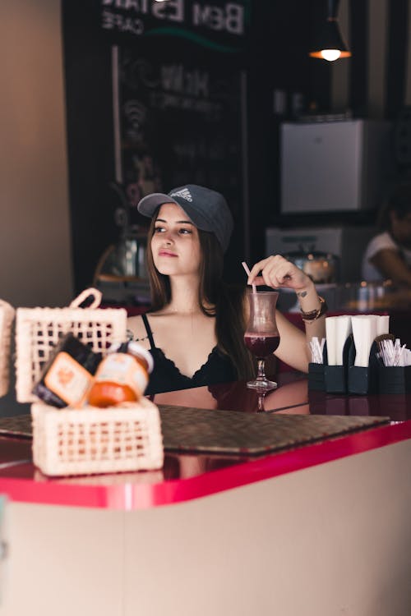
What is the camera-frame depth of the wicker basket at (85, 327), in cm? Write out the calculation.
Opposite edges: (15, 389), (126, 313)
Physical size parallel to the image plane: about 24.3 cm
Size in pixels = sqrt((126 - 15)^2 + (389 - 313)^2) = 135 px
Focal length: about 990 px
Depth = focal length * physical size / size in pixels = 990 * 24.3 / 135 = 178.2 cm
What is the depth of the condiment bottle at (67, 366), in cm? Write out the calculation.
Opposite edges: (84, 343), (51, 406)
Physical size parallel to the image plane: about 11.5 cm
Size in pixels = sqrt((84 - 51)^2 + (406 - 343)^2) = 71 px
Depth = focal length * physical size / size in pixels = 990 * 11.5 / 71 = 160.4 cm
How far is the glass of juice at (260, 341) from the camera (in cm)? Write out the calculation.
Opposite edges: (262, 291), (262, 392)
Physical size parallel to the image plane: about 25.6 cm
Size in pixels = 392 - 291 = 101 px
Depth = focal length * physical size / size in pixels = 990 * 25.6 / 101 = 250.9 cm
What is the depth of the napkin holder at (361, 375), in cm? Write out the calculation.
Opposite edges: (374, 340), (372, 394)
Physical size parallel to the image plane: about 13.3 cm
Size in pixels = sqrt((374 - 372)^2 + (394 - 340)^2) = 54 px
Depth = focal length * physical size / size in pixels = 990 * 13.3 / 54 = 243.8 cm
